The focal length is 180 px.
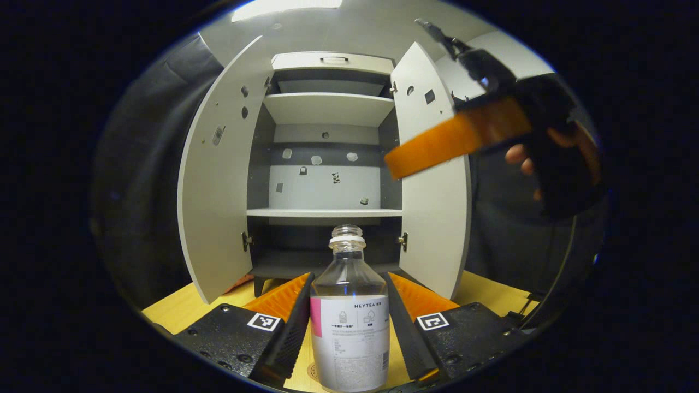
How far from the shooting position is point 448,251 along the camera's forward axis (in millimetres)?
266

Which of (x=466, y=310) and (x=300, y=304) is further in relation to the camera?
(x=300, y=304)

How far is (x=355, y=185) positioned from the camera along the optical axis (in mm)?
740

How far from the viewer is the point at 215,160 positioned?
0.943 ft

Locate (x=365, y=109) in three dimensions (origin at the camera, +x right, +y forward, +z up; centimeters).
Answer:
(6.6, 62.7, 42.2)

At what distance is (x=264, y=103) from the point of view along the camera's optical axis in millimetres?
520

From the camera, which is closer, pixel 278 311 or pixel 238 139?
pixel 278 311

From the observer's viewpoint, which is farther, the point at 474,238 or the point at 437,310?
the point at 474,238

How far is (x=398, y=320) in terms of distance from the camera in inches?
3.03

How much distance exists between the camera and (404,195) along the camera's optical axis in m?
0.463

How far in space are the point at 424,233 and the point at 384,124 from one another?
544 millimetres

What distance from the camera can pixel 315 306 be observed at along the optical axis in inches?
3.79

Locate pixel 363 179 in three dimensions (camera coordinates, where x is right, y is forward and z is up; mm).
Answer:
(65, 746, 101)

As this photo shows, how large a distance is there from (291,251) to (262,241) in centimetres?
11.8

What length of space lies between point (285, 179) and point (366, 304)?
0.684m

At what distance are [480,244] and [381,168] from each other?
796 millimetres

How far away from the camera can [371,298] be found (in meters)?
0.094

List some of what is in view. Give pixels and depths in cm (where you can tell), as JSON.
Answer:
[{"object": "round brown coaster", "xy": [313, 372]}, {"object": "white label", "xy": [349, 322], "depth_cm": 8.4}, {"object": "yellow wooden tabletop", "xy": [175, 314]}, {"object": "pale grey two-door cabinet", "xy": [326, 164], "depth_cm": 72.0}]
